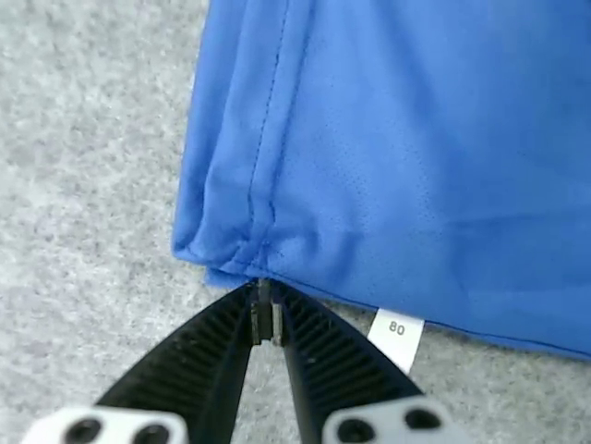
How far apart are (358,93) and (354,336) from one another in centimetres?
7.0

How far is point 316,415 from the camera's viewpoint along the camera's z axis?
0.262 feet

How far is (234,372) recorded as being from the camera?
101 millimetres

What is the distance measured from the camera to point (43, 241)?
133mm

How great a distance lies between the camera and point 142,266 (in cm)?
13.4

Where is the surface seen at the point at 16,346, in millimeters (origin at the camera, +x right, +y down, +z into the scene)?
(-89, 42, 138)

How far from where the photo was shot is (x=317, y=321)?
0.11m

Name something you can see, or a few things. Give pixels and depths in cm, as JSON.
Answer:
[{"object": "blue shirt", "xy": [397, 157], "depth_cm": 12.7}, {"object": "white tag", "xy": [397, 338], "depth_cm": 13.5}]

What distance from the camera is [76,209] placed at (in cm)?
13.2

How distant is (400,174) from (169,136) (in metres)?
0.07

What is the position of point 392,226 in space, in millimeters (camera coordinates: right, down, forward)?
(33, 2, 129)

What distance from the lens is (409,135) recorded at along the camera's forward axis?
0.13 metres

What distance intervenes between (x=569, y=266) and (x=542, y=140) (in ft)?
0.13

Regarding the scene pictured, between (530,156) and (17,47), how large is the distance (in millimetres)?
157

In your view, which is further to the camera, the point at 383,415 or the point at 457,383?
the point at 457,383

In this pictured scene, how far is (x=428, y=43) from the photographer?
12.3 cm

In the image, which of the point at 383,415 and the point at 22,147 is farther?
the point at 22,147

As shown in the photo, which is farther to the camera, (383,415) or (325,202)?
(325,202)
